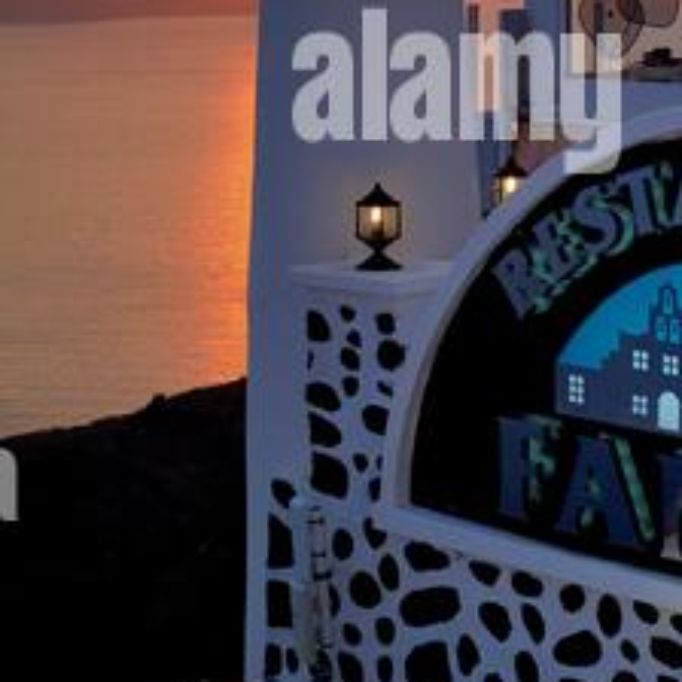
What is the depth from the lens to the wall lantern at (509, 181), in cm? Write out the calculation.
Edges: (522, 165), (492, 203)
Physical span across the view ≈ 25.7 cm
Apparent span = sqrt((522 - 492)^2 + (203 - 165)^2) = 48 px
Focal length ≈ 2160 px
Distance from the camera = focal length * physical span / apparent span = 2160 * 25.7 / 48 = 1156.5 cm
